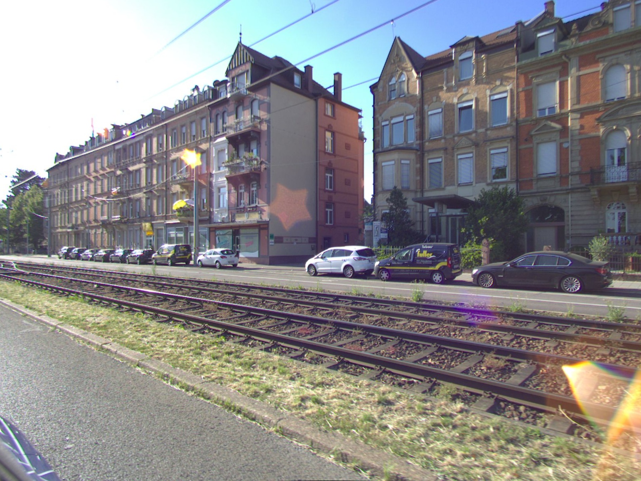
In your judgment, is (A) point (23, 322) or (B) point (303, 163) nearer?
(A) point (23, 322)

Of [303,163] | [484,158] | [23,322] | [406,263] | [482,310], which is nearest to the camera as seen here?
[23,322]

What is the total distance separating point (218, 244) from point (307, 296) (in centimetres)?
2773

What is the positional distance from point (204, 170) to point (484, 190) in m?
27.4

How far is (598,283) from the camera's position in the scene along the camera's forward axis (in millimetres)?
13795

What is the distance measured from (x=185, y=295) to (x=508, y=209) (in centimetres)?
1859

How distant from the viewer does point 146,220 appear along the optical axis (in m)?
48.8

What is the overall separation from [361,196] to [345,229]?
36.3 ft

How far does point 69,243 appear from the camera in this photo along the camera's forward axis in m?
69.3

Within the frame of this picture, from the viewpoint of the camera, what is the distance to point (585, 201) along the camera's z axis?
2286cm

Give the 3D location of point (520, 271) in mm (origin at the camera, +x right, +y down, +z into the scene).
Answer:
(7806, 1181, 15393)

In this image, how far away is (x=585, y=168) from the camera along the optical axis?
2285 centimetres

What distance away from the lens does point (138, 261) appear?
38441 millimetres

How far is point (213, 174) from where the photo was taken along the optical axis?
128 ft

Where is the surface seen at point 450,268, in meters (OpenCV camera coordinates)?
(5.87, 1.24, 17.84)

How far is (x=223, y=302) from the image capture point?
11.3 metres

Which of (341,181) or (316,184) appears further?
(341,181)

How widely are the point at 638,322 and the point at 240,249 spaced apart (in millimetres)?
31392

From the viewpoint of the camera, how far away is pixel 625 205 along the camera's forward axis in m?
21.7

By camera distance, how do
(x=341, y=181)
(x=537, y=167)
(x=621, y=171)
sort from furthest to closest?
(x=341, y=181), (x=537, y=167), (x=621, y=171)

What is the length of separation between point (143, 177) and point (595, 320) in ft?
166

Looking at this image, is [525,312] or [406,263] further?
[406,263]

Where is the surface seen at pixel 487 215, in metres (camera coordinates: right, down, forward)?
(10.39, -1.48, 24.59)
